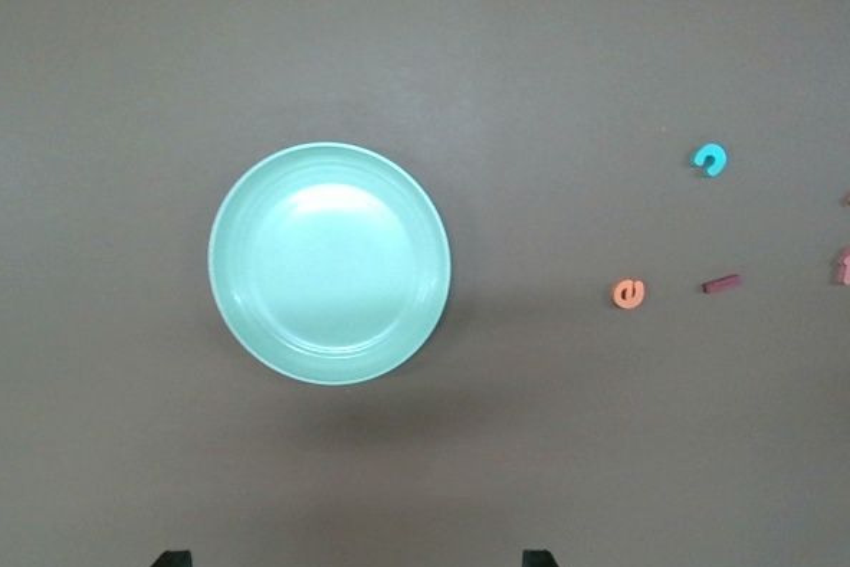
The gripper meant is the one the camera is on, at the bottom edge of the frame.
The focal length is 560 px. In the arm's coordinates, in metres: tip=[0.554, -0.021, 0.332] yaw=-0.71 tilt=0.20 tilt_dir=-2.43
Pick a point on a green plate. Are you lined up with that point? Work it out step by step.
Green plate: pixel (330, 252)
Spot straight below the gripper: (393, 313)
Offset right in the image ≈ -0.053 m
Offset up in the image ≈ 0.054 m
Image right, in the arm's axes = (cos(yaw), sin(yaw)) = (cos(-0.71), sin(-0.71)) = (0.758, -0.652)
Image up, in the arm's axes = (-sin(yaw), cos(yaw)) = (0.652, 0.758)
Move = offset right × image right + offset up × image up = -0.053 × (0.758, -0.652) + 0.054 × (0.652, 0.758) = (-0.005, 0.075) m
Target = tip + move = (0.554, -0.021) + (-0.005, 0.075) = (0.549, 0.054) m
Length of the move = √((-0.005)² + 0.075²) = 0.075 m
Lined up (within 0.02 m)? 0.075 ≥ 0.02, so no
